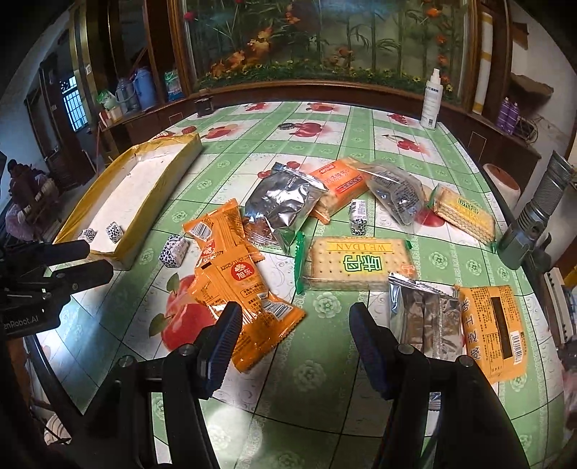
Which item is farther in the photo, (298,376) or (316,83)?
(316,83)

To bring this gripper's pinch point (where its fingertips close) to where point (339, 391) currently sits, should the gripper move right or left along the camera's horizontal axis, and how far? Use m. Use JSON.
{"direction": "right", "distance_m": 0.030}

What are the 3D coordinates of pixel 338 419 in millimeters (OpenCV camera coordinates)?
(29, 113, 114)

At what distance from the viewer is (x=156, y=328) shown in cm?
15.8

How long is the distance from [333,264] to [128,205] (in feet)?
1.083

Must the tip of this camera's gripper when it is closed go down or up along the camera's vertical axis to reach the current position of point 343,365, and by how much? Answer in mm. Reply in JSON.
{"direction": "down", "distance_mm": 46}

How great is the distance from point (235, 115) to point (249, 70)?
0.872m

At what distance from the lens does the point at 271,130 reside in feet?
1.354

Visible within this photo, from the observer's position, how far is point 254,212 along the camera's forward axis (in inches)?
8.12

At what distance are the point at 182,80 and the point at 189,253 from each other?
1554 millimetres

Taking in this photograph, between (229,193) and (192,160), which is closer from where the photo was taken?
(229,193)

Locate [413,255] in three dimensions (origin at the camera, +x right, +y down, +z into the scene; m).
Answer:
(0.116, 0.007, 0.195)

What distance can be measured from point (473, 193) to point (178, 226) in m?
0.430

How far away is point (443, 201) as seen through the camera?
0.214 m

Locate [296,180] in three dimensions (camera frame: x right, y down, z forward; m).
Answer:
(0.002, -0.067, 0.212)

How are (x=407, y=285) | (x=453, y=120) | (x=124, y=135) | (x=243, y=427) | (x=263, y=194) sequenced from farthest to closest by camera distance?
(x=124, y=135)
(x=453, y=120)
(x=263, y=194)
(x=407, y=285)
(x=243, y=427)

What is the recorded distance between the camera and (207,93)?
53.5cm

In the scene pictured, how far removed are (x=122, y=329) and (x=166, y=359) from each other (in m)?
0.152

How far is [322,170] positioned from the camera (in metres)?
0.256

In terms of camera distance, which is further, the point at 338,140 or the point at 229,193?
the point at 338,140

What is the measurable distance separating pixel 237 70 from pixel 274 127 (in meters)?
1.067

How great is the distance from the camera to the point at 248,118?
1.603 ft

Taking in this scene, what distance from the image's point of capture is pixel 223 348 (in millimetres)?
83

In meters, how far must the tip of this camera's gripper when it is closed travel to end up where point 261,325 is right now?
0.035

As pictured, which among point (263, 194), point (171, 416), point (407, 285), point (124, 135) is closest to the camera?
point (171, 416)

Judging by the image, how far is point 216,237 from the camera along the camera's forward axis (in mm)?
188

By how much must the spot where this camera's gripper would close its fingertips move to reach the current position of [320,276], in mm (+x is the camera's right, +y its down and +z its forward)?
(18, -15, 37)
